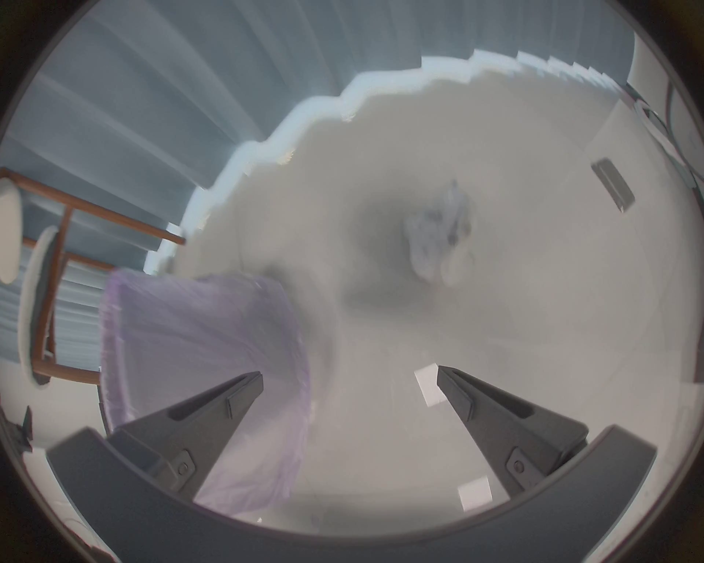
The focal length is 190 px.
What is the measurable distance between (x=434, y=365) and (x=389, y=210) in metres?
0.239

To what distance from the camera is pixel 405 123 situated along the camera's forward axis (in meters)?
0.317

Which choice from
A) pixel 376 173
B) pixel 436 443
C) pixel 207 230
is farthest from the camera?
pixel 207 230

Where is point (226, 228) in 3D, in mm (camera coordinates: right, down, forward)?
(-319, -138, 424)

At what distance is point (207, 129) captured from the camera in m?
0.332

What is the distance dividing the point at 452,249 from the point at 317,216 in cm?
23.8

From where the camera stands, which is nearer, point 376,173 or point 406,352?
point 406,352

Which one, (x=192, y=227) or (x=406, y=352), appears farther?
(x=192, y=227)

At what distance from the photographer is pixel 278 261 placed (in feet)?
1.119

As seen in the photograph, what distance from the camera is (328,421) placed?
25.4cm

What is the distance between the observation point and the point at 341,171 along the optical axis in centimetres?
33.8

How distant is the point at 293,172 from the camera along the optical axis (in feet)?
1.256

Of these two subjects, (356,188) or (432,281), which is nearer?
(432,281)

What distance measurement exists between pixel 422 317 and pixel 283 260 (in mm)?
255

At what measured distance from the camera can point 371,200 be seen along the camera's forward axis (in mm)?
304

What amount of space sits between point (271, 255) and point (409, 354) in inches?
11.73

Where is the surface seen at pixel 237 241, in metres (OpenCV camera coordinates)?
(-0.264, -0.093, 0.396)

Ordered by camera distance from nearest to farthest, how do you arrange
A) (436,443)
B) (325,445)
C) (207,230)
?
(436,443) < (325,445) < (207,230)

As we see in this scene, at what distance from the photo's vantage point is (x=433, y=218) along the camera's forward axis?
0.208 meters

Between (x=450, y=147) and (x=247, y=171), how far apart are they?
51.3 cm

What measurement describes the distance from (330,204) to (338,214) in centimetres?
3.0

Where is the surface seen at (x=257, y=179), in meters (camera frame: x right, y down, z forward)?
(-0.243, -0.266, 0.425)

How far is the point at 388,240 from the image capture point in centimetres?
28.1
